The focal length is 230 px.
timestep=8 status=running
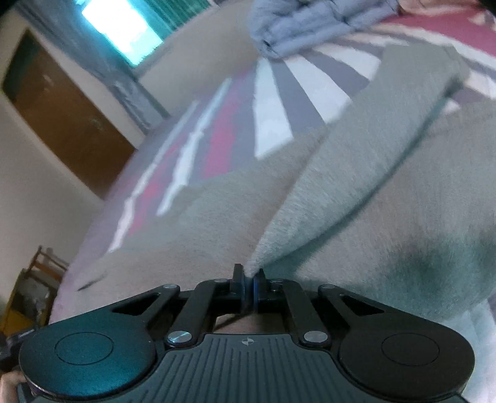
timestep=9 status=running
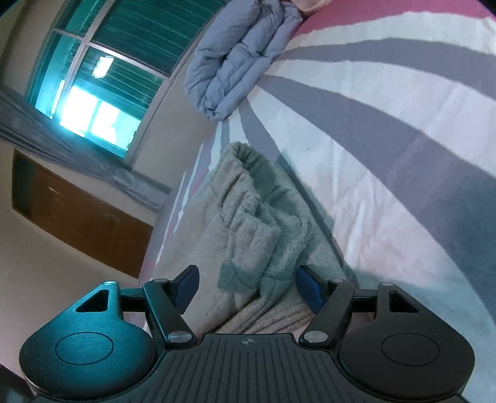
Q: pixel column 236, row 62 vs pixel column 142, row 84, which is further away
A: Pixel column 142, row 84.
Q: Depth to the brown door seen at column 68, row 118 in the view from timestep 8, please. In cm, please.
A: 125.8 cm.
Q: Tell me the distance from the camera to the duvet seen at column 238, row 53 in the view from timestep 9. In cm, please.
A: 66.9 cm.
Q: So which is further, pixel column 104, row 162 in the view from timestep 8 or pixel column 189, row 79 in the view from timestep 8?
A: Pixel column 104, row 162 in the view from timestep 8.
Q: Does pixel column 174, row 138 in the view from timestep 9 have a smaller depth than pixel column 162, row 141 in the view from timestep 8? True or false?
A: False.
